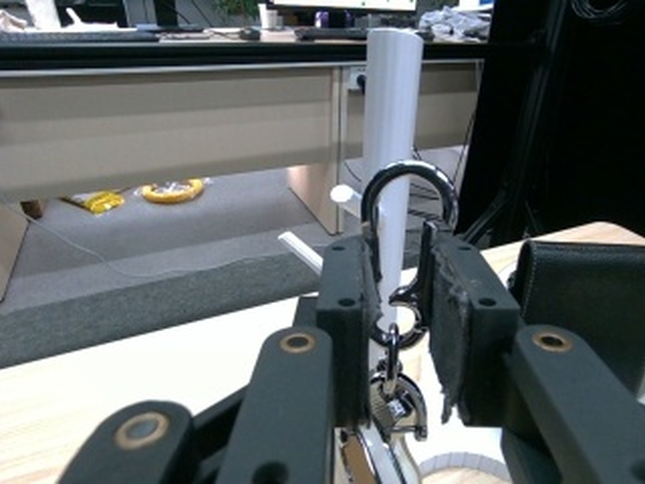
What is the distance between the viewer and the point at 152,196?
7.023ft

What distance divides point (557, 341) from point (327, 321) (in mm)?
39

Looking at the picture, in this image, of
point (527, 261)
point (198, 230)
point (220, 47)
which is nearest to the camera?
point (527, 261)

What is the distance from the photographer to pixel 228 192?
7.455 feet

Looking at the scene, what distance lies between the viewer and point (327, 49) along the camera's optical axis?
1166 mm

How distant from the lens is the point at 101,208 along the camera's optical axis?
203.6 cm

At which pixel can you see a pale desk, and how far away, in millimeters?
(138, 111), 1420 millimeters

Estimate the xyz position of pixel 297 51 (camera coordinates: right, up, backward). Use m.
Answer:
(-0.063, 0.490, -1.133)

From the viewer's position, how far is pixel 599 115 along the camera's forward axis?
1128mm

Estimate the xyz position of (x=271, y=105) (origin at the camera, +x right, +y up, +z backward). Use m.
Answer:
(-0.181, 0.488, -1.593)

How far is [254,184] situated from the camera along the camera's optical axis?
2369mm

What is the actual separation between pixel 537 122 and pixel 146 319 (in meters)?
1.34

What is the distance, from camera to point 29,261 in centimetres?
168.4

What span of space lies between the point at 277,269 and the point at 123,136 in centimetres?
67.0

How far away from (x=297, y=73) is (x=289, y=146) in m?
0.27

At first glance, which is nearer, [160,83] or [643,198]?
[643,198]

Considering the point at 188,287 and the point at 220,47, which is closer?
the point at 220,47

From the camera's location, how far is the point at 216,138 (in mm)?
1568
